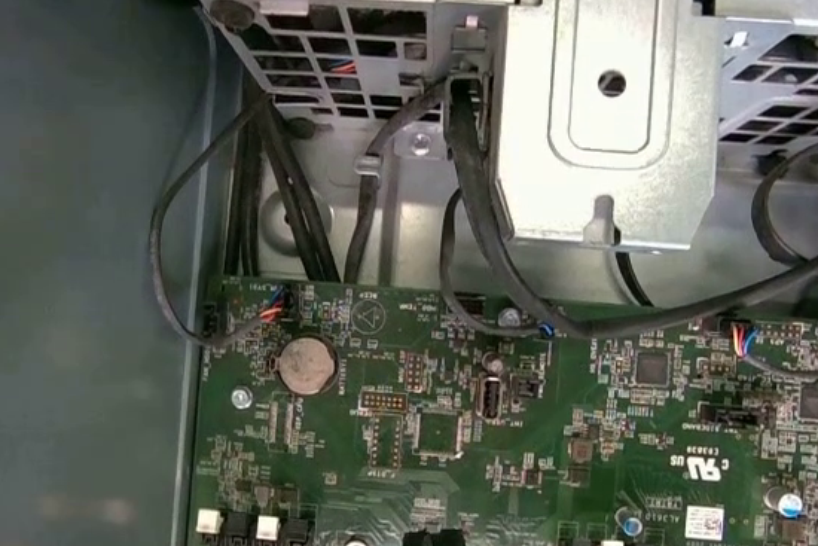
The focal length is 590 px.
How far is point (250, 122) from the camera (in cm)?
22.5
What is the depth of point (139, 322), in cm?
17.2
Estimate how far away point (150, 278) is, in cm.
17.8
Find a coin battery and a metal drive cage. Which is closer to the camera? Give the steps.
Coin battery: pixel (304, 366), depth ≈ 20.9 cm
Metal drive cage: pixel (623, 82), depth ≈ 13.1 cm
Depths: 13.1 < 20.9
Answer: metal drive cage
